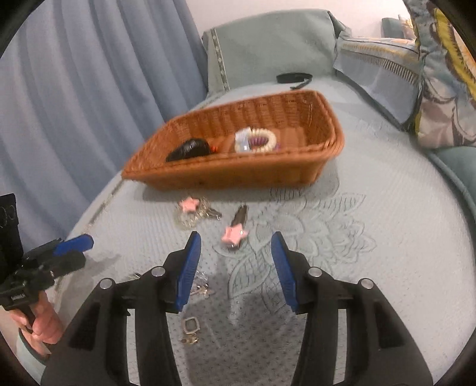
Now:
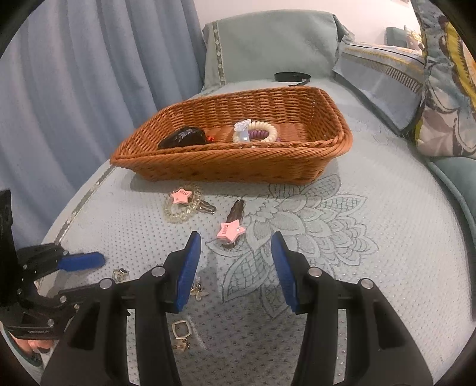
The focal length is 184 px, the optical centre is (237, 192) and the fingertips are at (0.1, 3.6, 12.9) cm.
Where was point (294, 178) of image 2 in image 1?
[293, 181]
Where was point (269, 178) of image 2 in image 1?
[270, 183]
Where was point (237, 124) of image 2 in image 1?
[237, 134]
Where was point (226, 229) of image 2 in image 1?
[230, 232]
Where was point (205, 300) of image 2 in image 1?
[212, 297]
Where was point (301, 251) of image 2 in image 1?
[300, 251]
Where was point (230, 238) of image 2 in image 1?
[234, 240]
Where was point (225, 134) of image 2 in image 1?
[228, 143]
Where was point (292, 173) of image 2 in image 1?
[291, 177]
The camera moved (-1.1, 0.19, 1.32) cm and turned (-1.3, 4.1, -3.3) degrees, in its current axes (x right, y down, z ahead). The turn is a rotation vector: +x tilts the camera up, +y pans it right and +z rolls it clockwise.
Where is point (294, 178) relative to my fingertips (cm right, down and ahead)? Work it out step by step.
Same point in image 1: (293, 181)
Lens distortion: small
Corrected for the turn = (293, 181) rotated by (1.3, -4.1, 3.3) degrees = (280, 180)
Shift in x = 280 - 294 = -14 px
Pixels from centre = 280 - 237 = 43 px
Depth = (focal length · move right - pixels from centre · move ahead) / shift = (184 · (-1.1) - 43 · 1.32) / (-14) = (-202.4 - 56.76) / (-14) = -259.16 / (-14) = 18.5 cm
Right of the camera ≈ 6.0 cm
Down from the camera ≈ -1.5 cm
From the fingertips = (right, down, depth) - fingertips = (6.0, -1.5, 18.5) - (0.1, 3.6, 12.9) = (5.9, -5.1, 5.6) cm
Is that point where the fingertips would close? no
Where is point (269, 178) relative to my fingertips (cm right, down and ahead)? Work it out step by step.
Same point in image 1: (270, 183)
Lens distortion: small
Corrected for the turn = (270, 183) rotated by (1.3, -4.1, 3.3) degrees = (257, 180)
Shift in x = 257 - 269 = -12 px
Pixels from centre = 257 - 237 = 20 px
Depth = (focal length · move right - pixels from centre · move ahead) / shift = (184 · (-1.1) - 20 · 1.32) / (-12) = (-202.4 - 26.4) / (-12) = -228.8 / (-12) = 19.1 cm
Right of the camera = (x - centre x) · depth / focal length = (269 - 237) · 19.1 / 184 = 3.3 cm
Down from the camera = (y - centre y) · depth / focal length = (178 - 192) · 19.1 / 184 = -1.5 cm
From the fingertips = (right, down, depth) - fingertips = (3.3, -1.5, 19.1) - (0.1, 3.6, 12.9) = (3.2, -5.1, 6.2) cm
Is that point where the fingertips would close? no
